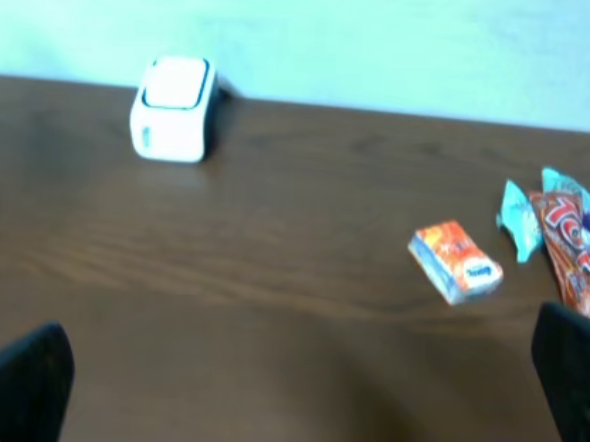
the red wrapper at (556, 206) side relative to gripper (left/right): right
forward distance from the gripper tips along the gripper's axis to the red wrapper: 31.5 centimeters
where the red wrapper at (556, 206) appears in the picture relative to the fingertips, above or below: above
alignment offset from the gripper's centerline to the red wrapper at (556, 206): right: 25.0 centimeters, then down: 12.6 centimeters
